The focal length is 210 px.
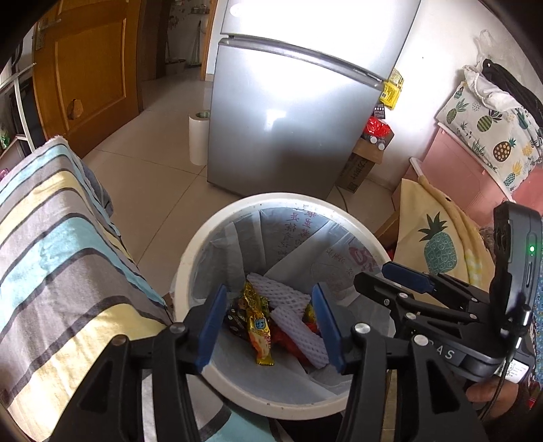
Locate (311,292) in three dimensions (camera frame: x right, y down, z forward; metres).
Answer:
(0.070, 0.097, 0.331)

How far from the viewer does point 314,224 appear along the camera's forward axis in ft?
0.887

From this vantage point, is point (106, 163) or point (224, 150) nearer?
point (224, 150)

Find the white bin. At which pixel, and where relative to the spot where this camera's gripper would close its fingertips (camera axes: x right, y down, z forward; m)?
[190, 258], offset (-0.070, -0.012, 0.047)

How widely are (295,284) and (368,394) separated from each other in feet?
0.972

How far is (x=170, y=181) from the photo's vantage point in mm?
842

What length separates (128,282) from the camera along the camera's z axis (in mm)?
170

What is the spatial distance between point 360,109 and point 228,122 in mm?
401

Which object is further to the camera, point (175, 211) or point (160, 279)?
point (175, 211)

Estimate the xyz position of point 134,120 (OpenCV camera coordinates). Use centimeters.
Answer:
(-96.8, -82.0, 111.3)

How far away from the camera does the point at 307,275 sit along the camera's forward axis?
1.045 ft

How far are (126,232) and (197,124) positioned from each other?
519 mm

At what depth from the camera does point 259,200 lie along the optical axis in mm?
237

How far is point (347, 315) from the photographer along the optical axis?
0.084 metres

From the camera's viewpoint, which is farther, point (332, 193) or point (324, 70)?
point (332, 193)

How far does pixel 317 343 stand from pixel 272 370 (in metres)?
0.078

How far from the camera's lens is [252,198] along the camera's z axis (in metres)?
0.236

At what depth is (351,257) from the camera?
0.872 feet
